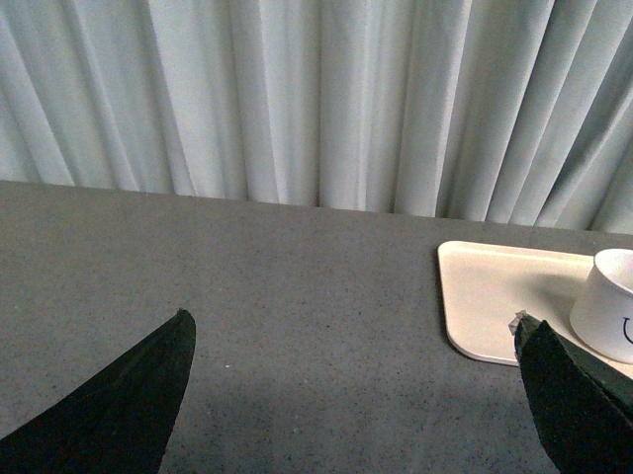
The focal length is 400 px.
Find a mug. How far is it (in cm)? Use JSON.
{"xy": [600, 318], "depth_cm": 40.3}
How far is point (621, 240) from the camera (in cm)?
63.3
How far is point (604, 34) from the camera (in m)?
0.495
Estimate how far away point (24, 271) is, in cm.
53.8
